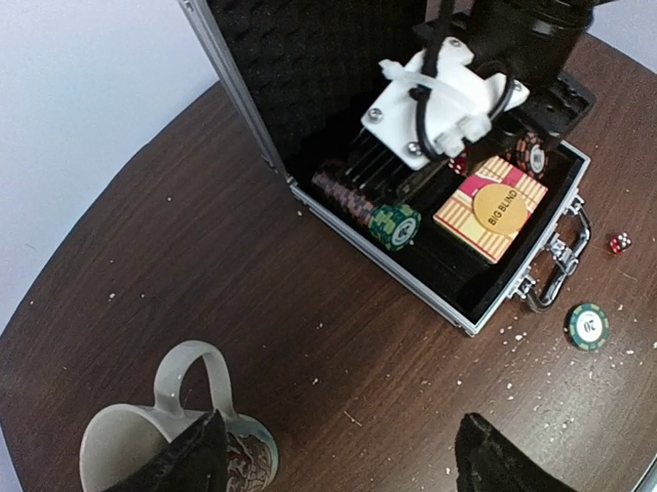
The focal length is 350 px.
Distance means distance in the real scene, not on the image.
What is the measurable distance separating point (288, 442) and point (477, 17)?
1.046ft

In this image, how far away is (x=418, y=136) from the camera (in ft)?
0.435

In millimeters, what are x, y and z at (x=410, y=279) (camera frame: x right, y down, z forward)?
(55, 17, 256)

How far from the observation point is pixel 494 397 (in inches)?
9.38

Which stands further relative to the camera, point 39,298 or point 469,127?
point 39,298

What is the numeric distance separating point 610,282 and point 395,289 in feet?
0.661

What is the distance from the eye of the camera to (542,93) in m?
0.146

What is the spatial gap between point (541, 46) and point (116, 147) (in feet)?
1.713

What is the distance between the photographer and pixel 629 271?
0.242 meters

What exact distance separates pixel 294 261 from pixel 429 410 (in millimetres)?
177

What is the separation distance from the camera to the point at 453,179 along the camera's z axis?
0.291 metres

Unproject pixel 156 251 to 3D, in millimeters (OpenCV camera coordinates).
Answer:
(-209, -5, 362)

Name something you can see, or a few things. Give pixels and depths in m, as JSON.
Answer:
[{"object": "white patterned ceramic mug", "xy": [246, 450], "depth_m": 0.206}, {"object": "small silver aluminium briefcase", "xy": [411, 282], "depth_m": 0.258}]

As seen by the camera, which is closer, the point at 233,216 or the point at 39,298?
the point at 233,216

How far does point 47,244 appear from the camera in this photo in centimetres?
41.1

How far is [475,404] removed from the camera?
240 mm

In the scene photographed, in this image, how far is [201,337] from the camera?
31.1 centimetres

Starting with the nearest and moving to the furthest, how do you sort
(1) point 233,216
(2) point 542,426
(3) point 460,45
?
(3) point 460,45
(2) point 542,426
(1) point 233,216
